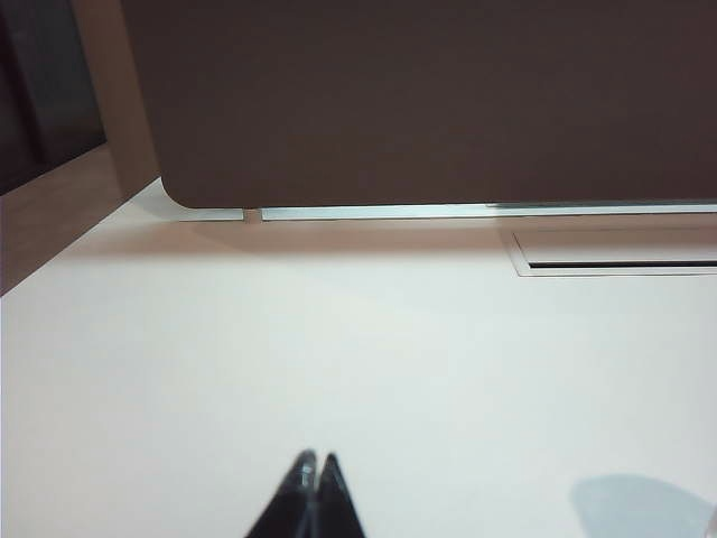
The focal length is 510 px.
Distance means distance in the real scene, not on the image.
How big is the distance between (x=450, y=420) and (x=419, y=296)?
158 mm

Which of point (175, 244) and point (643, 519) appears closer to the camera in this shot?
point (643, 519)

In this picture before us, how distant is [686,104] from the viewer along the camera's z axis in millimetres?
536

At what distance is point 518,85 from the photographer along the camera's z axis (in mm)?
535

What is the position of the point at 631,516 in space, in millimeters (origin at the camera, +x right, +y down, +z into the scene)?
(135, 126, 262)

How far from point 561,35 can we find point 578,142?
0.117 metres

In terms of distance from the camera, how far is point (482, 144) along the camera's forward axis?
57.1 cm

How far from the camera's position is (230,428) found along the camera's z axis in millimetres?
330

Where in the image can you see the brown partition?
(426, 100)

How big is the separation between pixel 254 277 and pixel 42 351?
0.190m

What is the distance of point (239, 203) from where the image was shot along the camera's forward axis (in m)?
0.626

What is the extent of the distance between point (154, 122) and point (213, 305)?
0.244m

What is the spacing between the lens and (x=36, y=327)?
1.473ft

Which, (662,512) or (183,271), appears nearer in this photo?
(662,512)

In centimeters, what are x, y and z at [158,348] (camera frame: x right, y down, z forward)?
(-17.0, 6.3, 41.3)

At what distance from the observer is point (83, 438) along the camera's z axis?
1.073 feet

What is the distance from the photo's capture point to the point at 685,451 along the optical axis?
29.8 cm
